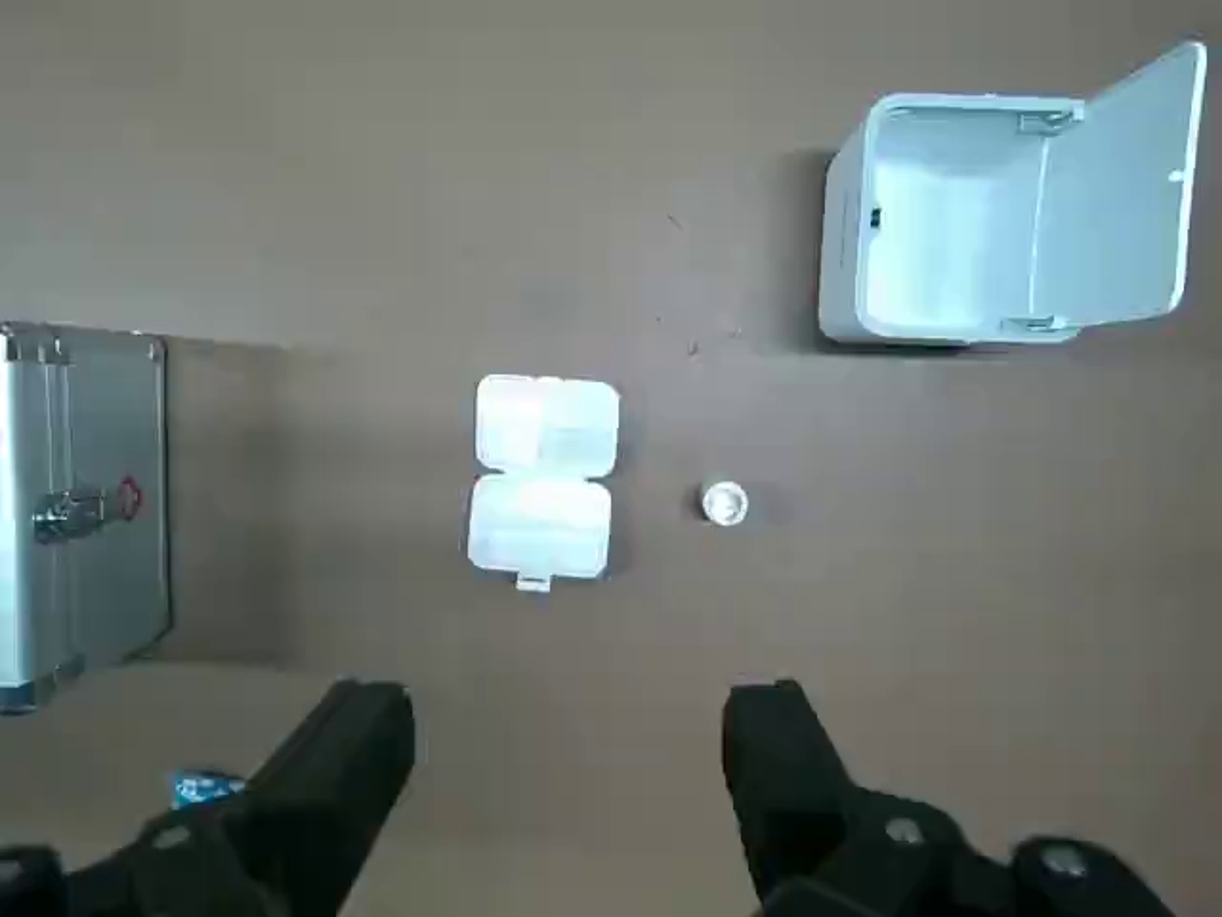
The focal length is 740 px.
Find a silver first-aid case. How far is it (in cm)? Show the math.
Position in the image: (83, 392)
Endpoints: (85, 329), (85, 671)
Apparent size = 671 − 329 = 342 px
Physical size ≈ 23.7 cm
Distance = focal length × physical size ÷ apparent size = 740 × 23.7 ÷ 342 = 51.3 cm
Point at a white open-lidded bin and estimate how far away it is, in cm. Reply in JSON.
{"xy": [990, 218], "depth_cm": 55.8}
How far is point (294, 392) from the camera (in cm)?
59.2
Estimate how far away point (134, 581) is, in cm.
55.9
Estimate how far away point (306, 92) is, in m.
0.563
